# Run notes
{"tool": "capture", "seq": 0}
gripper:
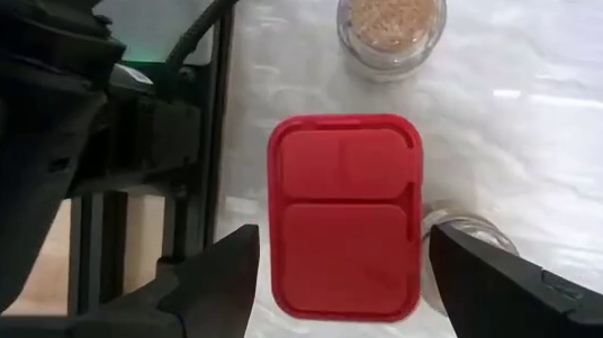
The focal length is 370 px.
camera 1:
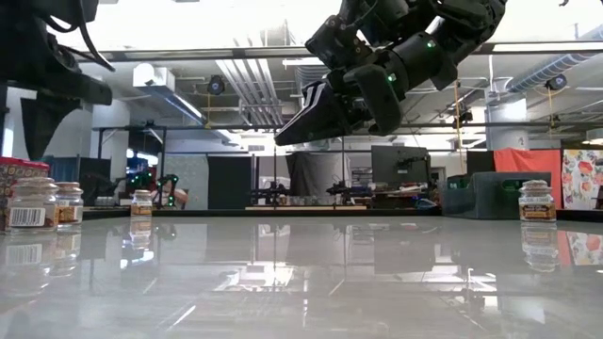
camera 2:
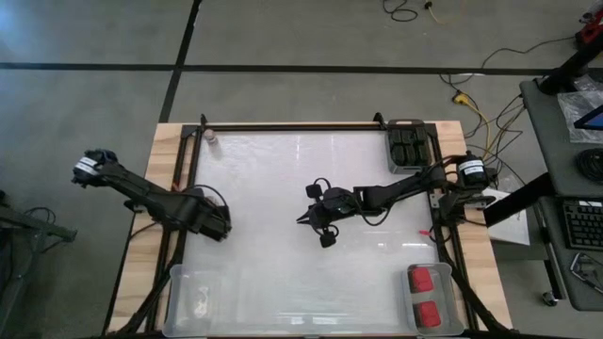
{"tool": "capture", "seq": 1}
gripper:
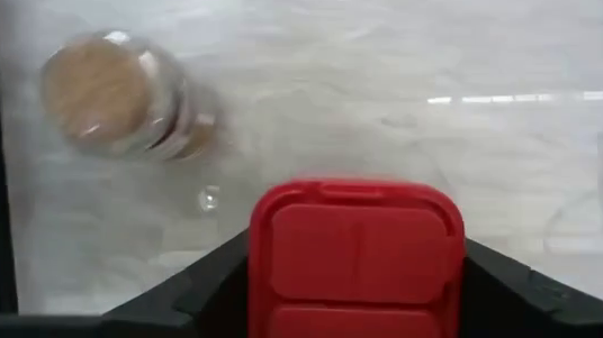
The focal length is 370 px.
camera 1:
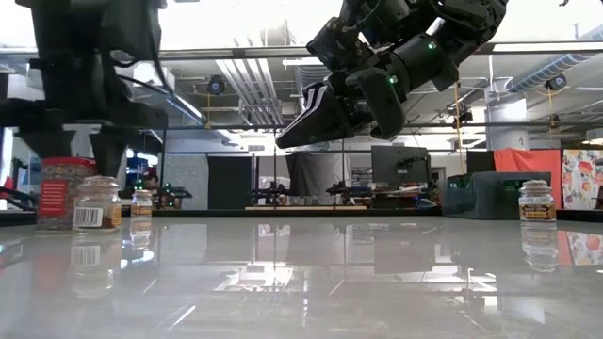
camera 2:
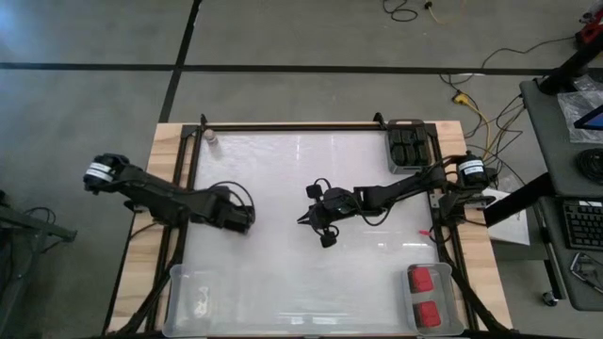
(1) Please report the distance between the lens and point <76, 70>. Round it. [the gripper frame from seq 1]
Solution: 11 centimeters
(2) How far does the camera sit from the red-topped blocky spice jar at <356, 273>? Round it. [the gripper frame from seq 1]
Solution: 8 centimeters
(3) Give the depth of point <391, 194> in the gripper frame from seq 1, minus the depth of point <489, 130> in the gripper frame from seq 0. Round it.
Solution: -11 centimeters
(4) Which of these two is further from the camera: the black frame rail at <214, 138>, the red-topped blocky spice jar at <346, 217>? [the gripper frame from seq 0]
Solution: the black frame rail
